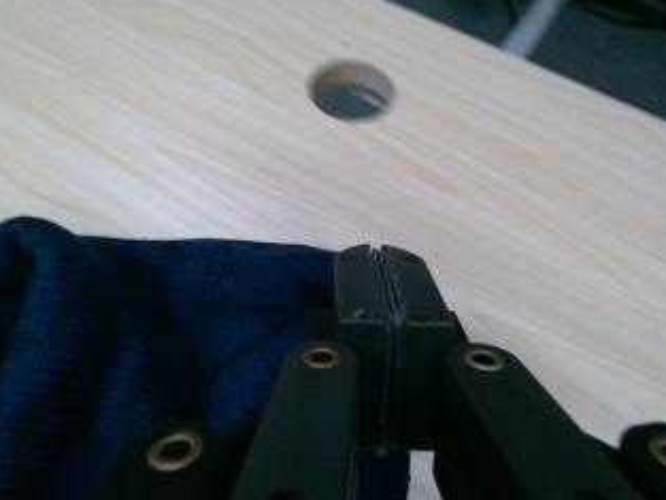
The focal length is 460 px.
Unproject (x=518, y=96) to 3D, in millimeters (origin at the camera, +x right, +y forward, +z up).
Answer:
(109, 272, 90)

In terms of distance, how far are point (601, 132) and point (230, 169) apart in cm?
20.7

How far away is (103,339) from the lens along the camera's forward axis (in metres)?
0.125

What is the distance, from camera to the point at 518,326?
8.14 inches

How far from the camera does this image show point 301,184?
236 mm

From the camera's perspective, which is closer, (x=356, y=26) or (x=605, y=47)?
(x=356, y=26)

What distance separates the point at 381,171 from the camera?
0.796 ft

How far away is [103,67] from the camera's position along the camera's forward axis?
0.268 m

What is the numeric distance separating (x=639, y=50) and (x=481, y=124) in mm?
1598

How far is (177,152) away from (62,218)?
2.53 inches

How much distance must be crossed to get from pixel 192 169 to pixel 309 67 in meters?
0.097

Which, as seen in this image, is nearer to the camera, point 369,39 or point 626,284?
point 626,284

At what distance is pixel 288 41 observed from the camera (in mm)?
286

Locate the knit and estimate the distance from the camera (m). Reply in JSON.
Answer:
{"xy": [39, 345], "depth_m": 0.111}

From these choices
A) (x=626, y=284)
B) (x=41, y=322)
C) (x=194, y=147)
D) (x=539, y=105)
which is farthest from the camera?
(x=539, y=105)

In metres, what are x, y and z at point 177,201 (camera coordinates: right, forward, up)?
(-0.077, 0.228, 0.024)

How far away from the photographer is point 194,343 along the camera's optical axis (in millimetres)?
153

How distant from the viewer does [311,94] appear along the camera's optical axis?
26.8cm
